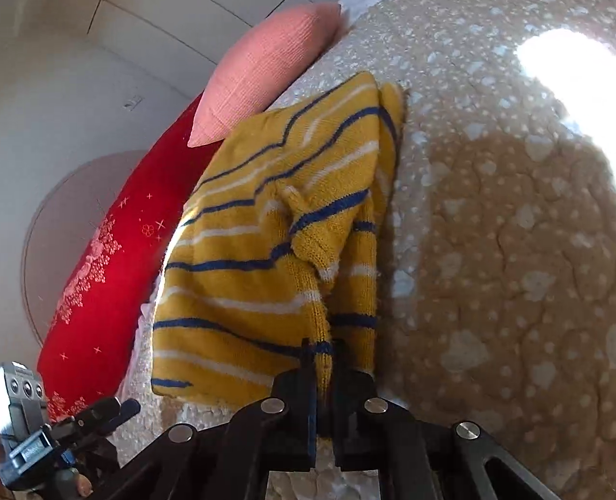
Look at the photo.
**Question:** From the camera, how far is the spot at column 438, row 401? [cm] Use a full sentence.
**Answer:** Seen from the camera, the spot at column 438, row 401 lies at a depth of 8.8 cm.

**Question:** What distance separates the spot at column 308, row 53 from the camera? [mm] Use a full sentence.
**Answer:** Along the camera's viewing axis, the spot at column 308, row 53 is 474 mm out.

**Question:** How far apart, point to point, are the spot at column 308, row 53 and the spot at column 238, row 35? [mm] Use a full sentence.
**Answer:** The actual distance between the spot at column 308, row 53 and the spot at column 238, row 35 is close to 1789 mm.

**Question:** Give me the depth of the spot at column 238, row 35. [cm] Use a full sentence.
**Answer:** The camera is separated from the spot at column 238, row 35 by 170.4 cm.

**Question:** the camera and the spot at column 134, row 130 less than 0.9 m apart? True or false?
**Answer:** False

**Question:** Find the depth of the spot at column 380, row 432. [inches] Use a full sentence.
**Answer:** From the lens, the spot at column 380, row 432 is about 2.6 in away.

